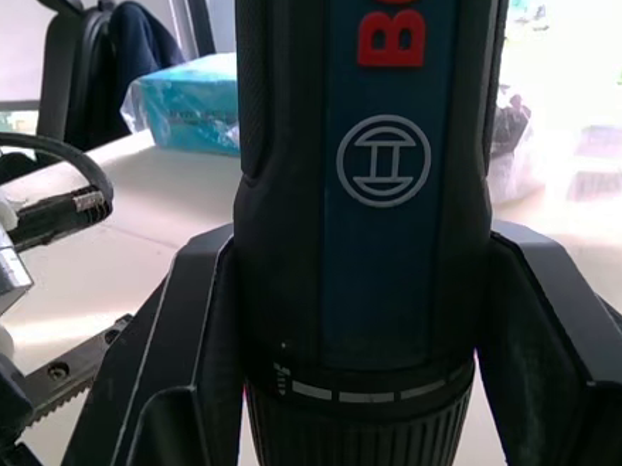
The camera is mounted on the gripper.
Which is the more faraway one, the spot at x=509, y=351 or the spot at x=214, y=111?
The spot at x=214, y=111
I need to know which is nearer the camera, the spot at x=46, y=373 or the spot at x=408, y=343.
The spot at x=408, y=343
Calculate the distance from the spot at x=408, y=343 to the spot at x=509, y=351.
~0.014 m
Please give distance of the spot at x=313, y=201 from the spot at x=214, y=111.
~0.548 m
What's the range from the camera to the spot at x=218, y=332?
~0.069 m
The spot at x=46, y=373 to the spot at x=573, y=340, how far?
~0.143 m
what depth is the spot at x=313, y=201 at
~0.069 m
